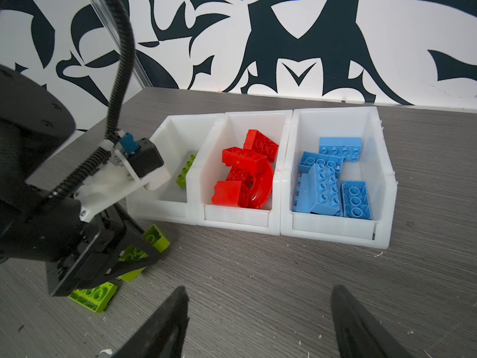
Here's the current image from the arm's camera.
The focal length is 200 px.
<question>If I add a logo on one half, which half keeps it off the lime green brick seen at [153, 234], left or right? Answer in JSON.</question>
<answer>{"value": "right"}</answer>
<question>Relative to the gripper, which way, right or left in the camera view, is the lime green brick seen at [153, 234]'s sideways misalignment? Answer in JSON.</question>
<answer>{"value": "left"}</answer>
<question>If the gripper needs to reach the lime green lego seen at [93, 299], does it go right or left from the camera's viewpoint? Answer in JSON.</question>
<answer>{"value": "left"}</answer>
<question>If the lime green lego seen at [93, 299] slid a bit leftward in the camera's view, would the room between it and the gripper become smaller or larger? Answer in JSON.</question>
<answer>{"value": "larger"}</answer>
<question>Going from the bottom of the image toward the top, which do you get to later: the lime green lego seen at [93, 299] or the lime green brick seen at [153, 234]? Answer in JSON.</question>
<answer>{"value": "the lime green brick"}</answer>
